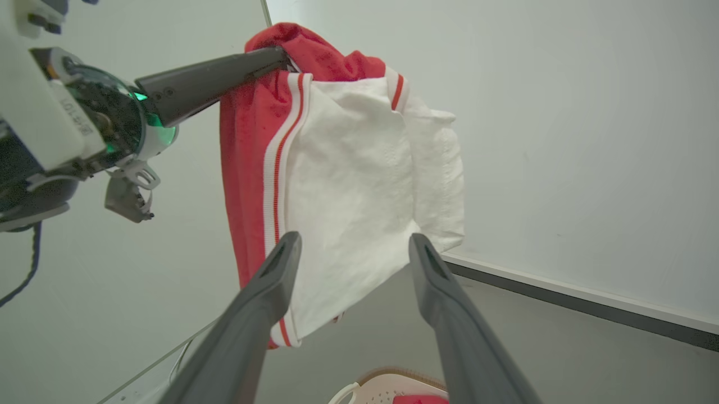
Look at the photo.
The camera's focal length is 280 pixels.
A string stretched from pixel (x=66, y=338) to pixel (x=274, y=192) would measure 65.8 cm.
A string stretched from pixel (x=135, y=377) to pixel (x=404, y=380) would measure 59.8 cm.
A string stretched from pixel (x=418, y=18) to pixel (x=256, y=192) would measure 63.6 cm.
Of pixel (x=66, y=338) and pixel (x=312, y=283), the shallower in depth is pixel (x=312, y=283).
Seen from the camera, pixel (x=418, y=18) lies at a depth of 58.3 cm.
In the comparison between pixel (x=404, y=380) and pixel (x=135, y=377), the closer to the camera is pixel (x=404, y=380).
